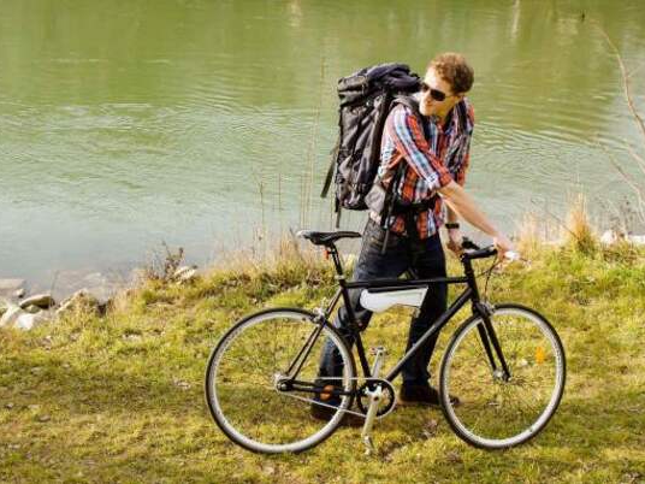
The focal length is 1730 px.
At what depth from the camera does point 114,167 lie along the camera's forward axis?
2118 cm

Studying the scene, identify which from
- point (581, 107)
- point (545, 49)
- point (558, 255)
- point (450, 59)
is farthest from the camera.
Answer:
point (545, 49)

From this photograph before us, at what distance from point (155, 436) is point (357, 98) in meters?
1.87

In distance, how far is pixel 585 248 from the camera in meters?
11.8

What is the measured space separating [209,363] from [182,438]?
91 cm

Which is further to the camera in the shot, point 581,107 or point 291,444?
point 581,107

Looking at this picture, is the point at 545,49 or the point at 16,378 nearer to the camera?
the point at 16,378

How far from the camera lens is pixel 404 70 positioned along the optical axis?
22.3ft

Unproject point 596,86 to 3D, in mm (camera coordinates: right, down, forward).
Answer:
(5092, -2899, 32231)

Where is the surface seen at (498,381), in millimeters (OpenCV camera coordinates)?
(772, 608, 7581)

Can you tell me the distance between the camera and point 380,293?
271 inches

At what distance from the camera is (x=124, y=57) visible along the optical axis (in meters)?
34.0

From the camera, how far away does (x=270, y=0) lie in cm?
4808

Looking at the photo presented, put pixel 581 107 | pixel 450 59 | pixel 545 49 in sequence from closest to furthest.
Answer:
pixel 450 59 → pixel 581 107 → pixel 545 49

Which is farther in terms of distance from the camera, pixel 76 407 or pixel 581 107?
pixel 581 107

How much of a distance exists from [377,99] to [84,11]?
36.4m

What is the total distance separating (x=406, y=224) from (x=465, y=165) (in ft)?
1.25

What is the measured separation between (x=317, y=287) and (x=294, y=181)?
29.5ft

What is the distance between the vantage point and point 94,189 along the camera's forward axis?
19.7 m

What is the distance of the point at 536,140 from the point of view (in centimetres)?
2487

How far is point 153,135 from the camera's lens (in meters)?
23.9

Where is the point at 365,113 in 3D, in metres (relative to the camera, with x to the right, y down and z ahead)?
(0.17, -0.50, 6.77)

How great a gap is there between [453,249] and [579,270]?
4.07 metres
